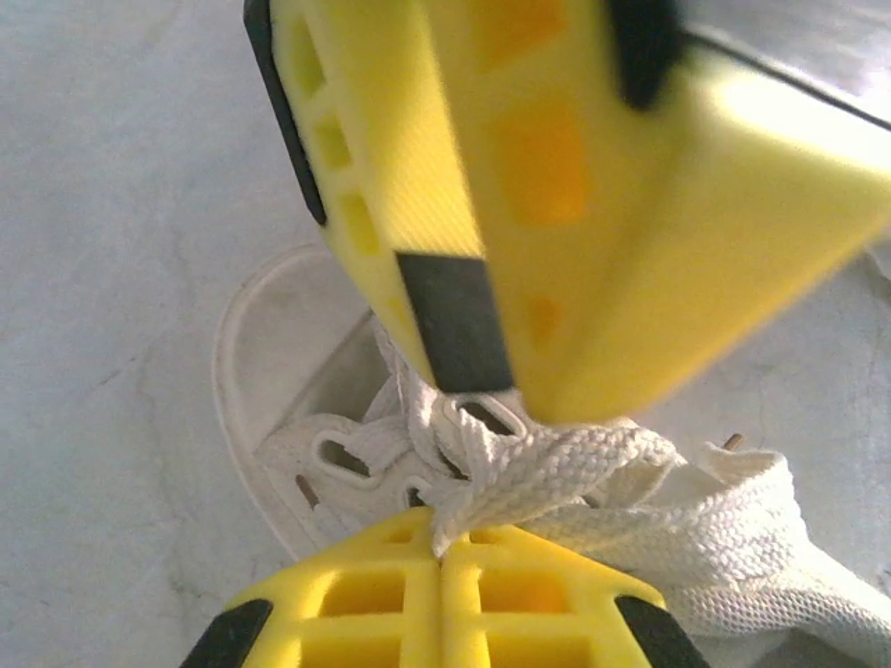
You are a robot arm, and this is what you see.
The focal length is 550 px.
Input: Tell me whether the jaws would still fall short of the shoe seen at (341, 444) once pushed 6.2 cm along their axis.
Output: no
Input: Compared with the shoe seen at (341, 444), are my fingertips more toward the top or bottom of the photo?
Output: bottom
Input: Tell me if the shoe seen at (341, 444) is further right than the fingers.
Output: no
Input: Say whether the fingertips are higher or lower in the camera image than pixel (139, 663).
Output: higher
